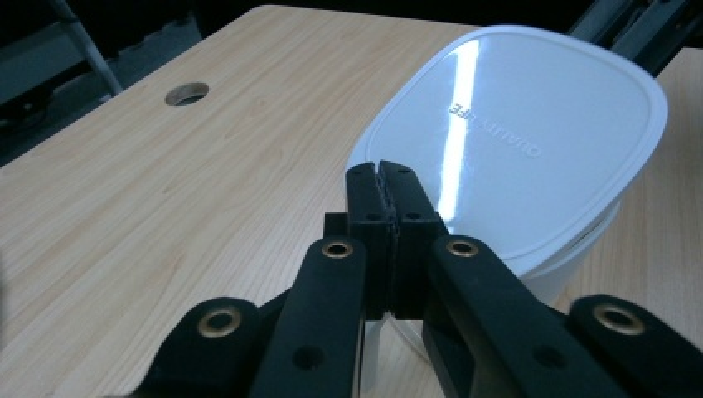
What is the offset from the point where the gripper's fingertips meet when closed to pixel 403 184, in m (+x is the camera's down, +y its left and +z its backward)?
(-0.006, -0.005, 0.011)

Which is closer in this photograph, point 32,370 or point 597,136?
point 597,136

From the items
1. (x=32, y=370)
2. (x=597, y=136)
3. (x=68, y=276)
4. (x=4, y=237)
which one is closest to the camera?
(x=597, y=136)

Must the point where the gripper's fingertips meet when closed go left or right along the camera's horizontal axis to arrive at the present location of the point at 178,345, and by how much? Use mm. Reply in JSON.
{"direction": "left", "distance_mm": 37}

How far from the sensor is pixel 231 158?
0.32 meters

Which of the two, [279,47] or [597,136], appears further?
[279,47]

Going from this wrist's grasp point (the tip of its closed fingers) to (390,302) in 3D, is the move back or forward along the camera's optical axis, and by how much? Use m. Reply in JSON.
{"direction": "back", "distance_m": 0.021}

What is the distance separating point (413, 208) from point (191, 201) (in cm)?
24.6

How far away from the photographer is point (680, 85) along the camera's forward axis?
33.5 centimetres

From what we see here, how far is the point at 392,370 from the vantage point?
0.19m

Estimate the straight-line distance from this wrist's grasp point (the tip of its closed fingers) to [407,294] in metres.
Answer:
0.03

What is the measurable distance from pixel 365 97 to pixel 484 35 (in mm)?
254

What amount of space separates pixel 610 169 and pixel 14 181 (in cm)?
44.4

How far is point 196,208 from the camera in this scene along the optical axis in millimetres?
284

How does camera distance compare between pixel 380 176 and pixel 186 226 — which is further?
pixel 186 226

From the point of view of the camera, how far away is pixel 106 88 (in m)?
1.47

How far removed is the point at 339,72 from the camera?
402 millimetres

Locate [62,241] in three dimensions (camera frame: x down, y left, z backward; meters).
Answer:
(0.032, 0.222, -0.273)

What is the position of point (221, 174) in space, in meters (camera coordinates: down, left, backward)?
(-0.021, 0.111, -0.307)

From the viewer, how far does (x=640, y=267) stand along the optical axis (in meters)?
0.22

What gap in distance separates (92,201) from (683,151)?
1.569ft

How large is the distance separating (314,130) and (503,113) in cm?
24.4

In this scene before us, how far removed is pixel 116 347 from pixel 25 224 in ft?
0.52

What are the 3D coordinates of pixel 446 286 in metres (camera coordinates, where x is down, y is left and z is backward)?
(0.017, -0.019, -0.070)

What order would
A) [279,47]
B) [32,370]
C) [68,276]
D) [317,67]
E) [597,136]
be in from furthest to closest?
1. [279,47]
2. [317,67]
3. [68,276]
4. [32,370]
5. [597,136]

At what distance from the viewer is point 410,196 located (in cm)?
9.5

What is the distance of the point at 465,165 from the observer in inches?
4.38
